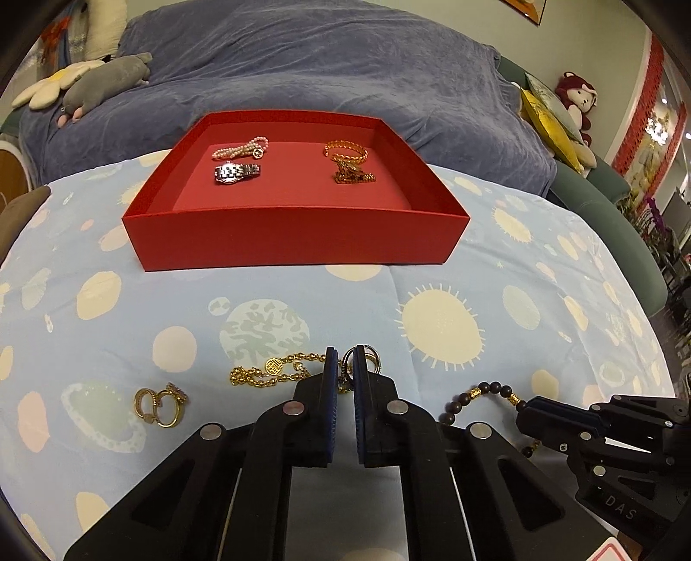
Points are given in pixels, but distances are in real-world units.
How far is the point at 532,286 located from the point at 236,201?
0.304 meters

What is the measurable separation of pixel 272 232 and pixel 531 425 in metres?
0.198

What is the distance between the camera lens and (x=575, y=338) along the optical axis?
0.196m

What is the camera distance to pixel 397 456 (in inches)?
2.60

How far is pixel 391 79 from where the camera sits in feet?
2.732

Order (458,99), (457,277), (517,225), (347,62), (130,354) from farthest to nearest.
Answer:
(458,99) → (347,62) → (517,225) → (457,277) → (130,354)

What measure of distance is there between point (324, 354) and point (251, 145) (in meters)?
0.263

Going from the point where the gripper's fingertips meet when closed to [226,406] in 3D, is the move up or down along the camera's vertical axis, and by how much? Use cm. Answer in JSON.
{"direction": "down", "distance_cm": 2.5}

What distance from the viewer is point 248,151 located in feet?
0.903

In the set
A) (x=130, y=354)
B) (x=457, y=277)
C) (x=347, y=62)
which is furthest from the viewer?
(x=347, y=62)

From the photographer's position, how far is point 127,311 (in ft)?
0.435

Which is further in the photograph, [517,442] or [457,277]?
[457,277]

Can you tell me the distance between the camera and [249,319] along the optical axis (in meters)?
0.152

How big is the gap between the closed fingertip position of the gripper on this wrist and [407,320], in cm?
6.2

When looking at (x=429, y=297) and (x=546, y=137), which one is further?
(x=546, y=137)

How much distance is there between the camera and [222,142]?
29.5cm

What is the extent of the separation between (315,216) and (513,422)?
0.607ft

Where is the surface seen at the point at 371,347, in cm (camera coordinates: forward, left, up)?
(15.6, -1.4, -3.4)

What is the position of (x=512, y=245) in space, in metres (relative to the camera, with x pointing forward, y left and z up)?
(0.266, -0.192, 0.052)

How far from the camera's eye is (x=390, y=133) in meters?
0.292

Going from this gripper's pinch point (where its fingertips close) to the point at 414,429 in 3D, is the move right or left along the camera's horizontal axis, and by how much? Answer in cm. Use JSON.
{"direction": "right", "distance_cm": 2.0}

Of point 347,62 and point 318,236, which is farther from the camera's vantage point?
point 347,62

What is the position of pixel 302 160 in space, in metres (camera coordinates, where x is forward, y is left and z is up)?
(0.291, 0.053, 0.154)

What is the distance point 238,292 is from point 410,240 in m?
0.123

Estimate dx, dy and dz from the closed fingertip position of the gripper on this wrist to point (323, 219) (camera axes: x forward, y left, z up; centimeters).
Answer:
(2.7, 1.4, 7.8)

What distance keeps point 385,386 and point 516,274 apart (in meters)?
0.222

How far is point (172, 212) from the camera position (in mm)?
127
